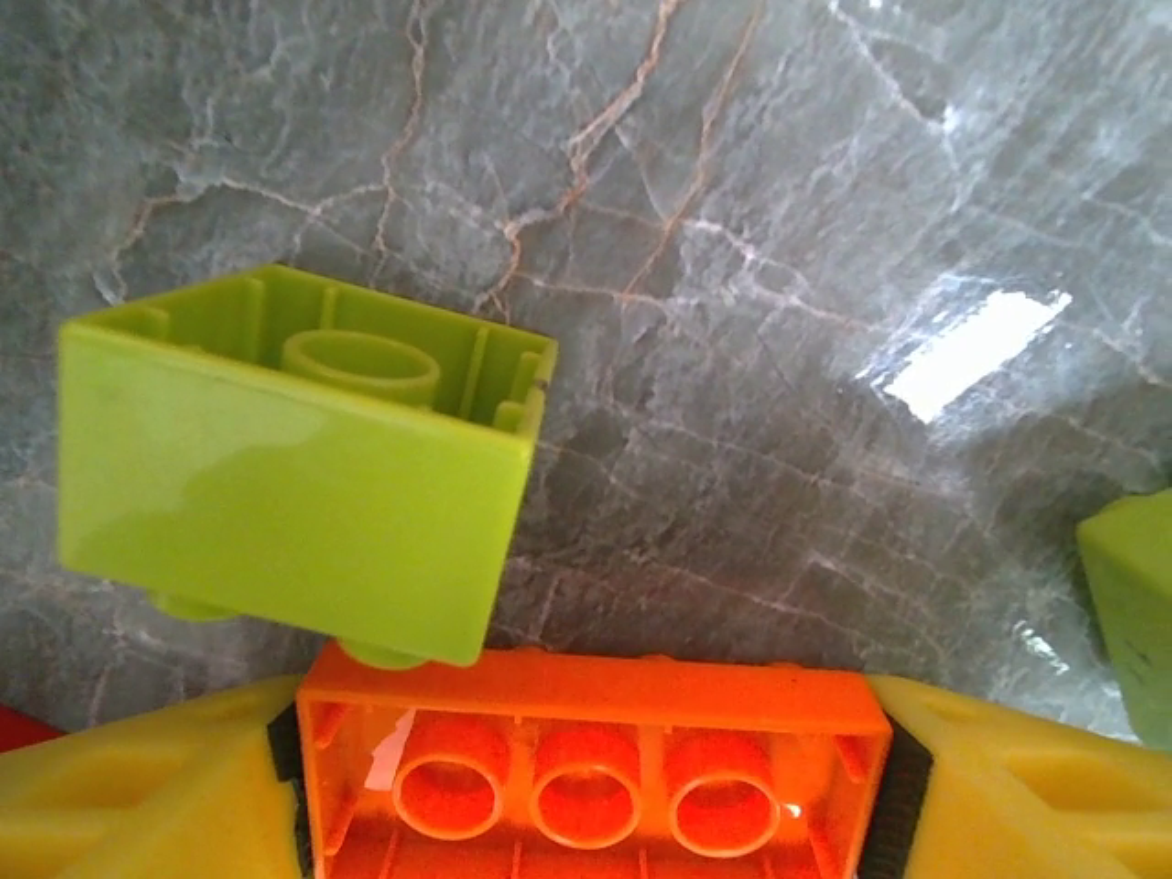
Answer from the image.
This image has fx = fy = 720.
If the lime green brick at pixel (x=293, y=467) were picked up and set down right beside the orange brick at pixel (x=588, y=777), would it have moved mostly away from the camera or toward the camera? away from the camera
Of the two ends of the x-interval covering the lime green brick at pixel (x=293, y=467) and the orange brick at pixel (x=588, y=777), which, right or left, is set by the lime green brick at pixel (x=293, y=467)? left
If the orange brick at pixel (x=588, y=777) and the lime green brick at pixel (x=293, y=467) swapped places, which one would move rightward in the picture, the orange brick at pixel (x=588, y=777) or the lime green brick at pixel (x=293, y=467)? the lime green brick
